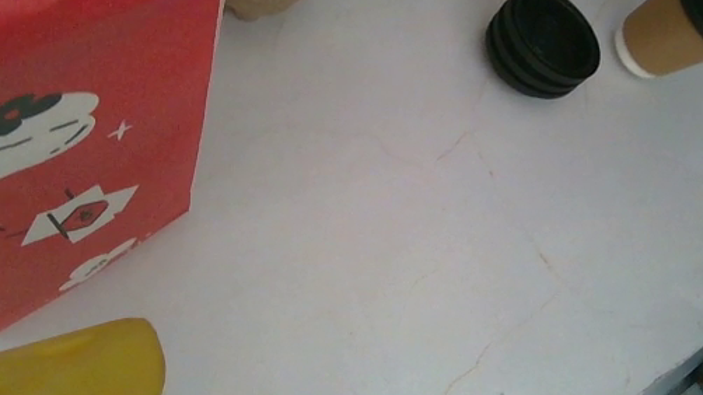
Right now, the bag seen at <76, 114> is 11 cm from the gripper tips.
